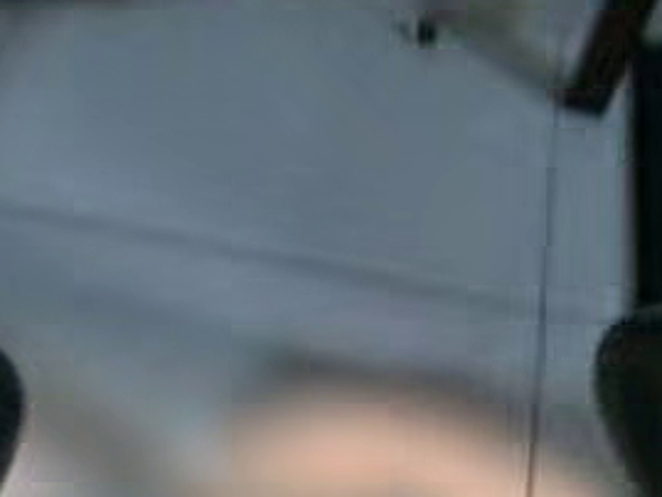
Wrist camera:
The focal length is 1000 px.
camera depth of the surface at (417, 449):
81.9 centimeters.
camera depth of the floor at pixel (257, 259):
91.4 centimeters.
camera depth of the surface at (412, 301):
89.9 centimeters.
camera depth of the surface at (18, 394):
9.4 centimeters.
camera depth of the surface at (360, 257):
92.3 centimeters.
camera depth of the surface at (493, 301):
90.7 centimeters.
